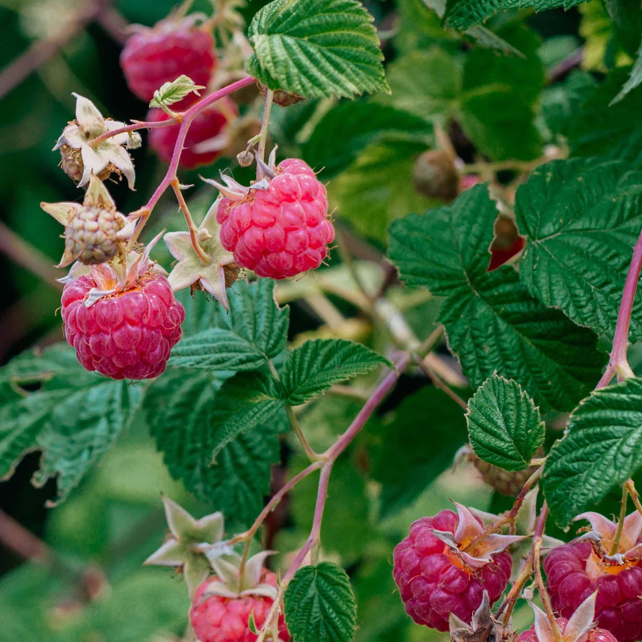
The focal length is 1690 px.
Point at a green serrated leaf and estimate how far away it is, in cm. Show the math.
Position in the image: (492, 303)
Endpoints: (413, 216), (576, 401)
Size in pixels = sqrt((576 - 413)^2 + (401 - 216)^2) = 247 px
True size: about 4.9 cm
Depth = focal length * true size / size in pixels = 1690 * 4.9 / 247 = 33.5 cm
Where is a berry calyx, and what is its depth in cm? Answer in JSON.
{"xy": [612, 574], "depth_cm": 29.6}
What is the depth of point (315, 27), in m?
0.287
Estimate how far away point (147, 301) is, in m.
0.294
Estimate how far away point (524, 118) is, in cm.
41.4
